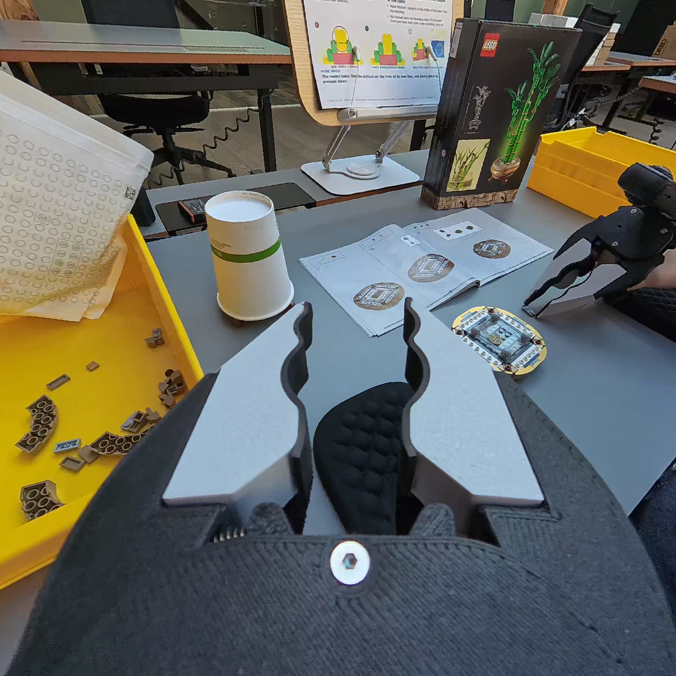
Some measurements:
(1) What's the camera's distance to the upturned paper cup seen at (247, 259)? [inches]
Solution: 12.7 in
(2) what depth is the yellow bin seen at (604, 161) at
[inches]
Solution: 22.2 in
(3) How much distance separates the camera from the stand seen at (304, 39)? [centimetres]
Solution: 47.0 cm
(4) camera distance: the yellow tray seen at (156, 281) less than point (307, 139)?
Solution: Yes
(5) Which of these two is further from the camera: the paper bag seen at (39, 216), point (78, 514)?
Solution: The paper bag seen at (39, 216)
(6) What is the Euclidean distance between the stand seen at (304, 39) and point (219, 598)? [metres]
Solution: 0.629 m
